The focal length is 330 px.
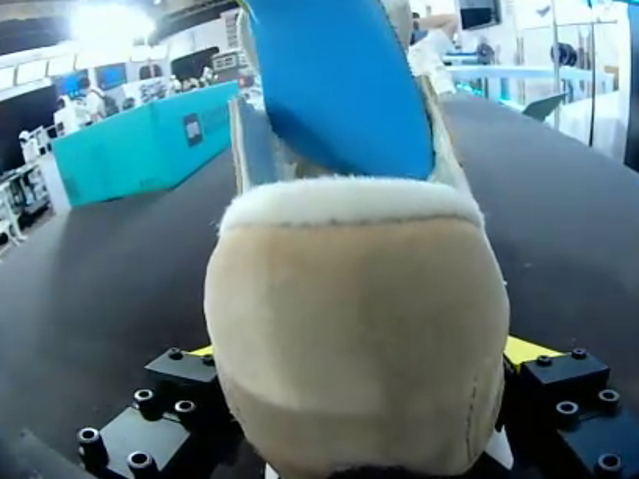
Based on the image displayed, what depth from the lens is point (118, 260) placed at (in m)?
0.307

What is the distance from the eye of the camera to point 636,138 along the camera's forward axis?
1.107 metres

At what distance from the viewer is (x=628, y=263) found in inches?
6.10

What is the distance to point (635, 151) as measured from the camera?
1141 mm

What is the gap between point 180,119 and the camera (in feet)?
1.658

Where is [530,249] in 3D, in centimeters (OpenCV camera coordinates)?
(14.9, 1.0, 20.2)

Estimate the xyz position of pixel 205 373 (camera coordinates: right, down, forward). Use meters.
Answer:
(-0.028, 0.032, 0.072)

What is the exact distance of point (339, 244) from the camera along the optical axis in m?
0.050

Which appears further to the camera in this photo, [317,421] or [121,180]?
[121,180]

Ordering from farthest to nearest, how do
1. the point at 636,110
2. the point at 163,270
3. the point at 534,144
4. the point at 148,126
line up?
the point at 636,110
the point at 148,126
the point at 534,144
the point at 163,270

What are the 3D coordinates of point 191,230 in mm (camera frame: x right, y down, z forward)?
(-137, -7, 335)

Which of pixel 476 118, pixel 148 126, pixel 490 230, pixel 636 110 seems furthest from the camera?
pixel 636 110

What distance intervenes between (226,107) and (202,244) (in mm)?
480

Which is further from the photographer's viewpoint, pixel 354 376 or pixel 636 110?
pixel 636 110

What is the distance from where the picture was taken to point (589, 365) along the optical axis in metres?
0.054

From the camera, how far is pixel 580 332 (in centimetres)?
13.0

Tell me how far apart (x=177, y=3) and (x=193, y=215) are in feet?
21.373

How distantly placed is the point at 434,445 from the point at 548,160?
0.413 m

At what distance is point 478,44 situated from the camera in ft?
14.149

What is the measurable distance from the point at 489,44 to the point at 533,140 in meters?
5.175

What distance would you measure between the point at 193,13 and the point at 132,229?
632.9 centimetres

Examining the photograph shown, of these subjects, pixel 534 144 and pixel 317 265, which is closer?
pixel 317 265

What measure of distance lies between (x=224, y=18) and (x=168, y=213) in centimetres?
603.5
